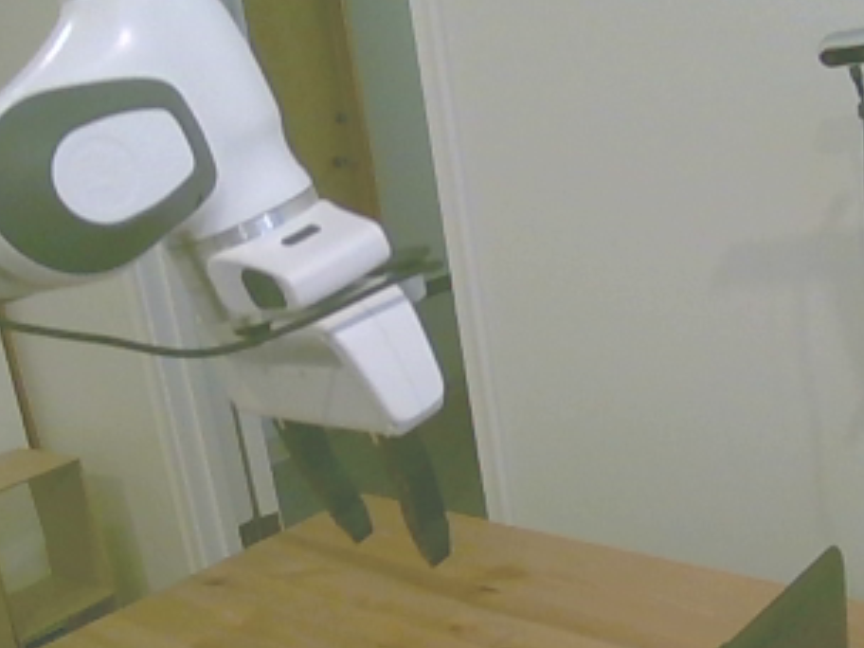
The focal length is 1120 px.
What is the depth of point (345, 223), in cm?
59.5
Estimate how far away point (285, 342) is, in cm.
62.9
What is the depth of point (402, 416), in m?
0.578
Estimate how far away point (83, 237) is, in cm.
50.6
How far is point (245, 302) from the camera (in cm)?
58.8
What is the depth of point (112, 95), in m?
0.516
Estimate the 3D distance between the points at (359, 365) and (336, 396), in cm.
5.2
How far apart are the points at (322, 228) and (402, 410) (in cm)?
10.7
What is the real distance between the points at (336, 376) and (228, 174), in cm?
11.8
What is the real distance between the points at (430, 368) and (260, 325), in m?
0.103
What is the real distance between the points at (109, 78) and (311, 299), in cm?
13.9
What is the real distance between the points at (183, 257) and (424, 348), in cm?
13.9
